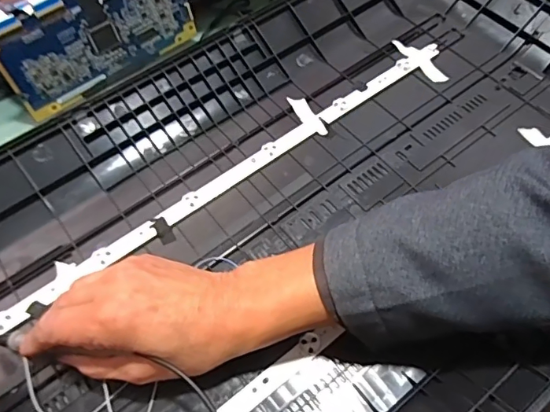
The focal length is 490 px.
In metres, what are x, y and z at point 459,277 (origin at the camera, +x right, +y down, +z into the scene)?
(0.106, 0.041, 0.277)

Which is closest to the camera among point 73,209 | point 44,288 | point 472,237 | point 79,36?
point 472,237

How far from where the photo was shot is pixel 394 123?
46.2 cm

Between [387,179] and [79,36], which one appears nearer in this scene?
[387,179]

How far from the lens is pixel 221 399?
0.35m

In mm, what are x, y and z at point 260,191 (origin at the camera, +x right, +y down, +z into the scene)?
(-13, -13, 431)

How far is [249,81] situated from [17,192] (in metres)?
0.23

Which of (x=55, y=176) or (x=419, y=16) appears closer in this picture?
(x=55, y=176)

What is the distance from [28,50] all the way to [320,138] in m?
0.28

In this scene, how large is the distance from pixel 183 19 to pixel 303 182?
0.799ft

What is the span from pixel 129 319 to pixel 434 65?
1.264 feet

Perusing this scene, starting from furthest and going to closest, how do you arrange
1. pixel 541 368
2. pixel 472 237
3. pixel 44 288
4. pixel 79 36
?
pixel 79 36, pixel 44 288, pixel 541 368, pixel 472 237

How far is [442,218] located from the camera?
0.29 meters

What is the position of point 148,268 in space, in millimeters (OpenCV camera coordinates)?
(-83, 41, 323)

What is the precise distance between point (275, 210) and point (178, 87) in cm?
15.7

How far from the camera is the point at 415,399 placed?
1.080ft

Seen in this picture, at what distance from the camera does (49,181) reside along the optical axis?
0.43 m

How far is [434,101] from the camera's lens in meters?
0.48

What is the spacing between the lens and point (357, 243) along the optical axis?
30.9cm

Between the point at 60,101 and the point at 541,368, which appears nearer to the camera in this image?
the point at 541,368

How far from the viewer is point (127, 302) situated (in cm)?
29.7

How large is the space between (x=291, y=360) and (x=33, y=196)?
0.858ft

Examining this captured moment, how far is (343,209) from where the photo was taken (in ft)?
1.37
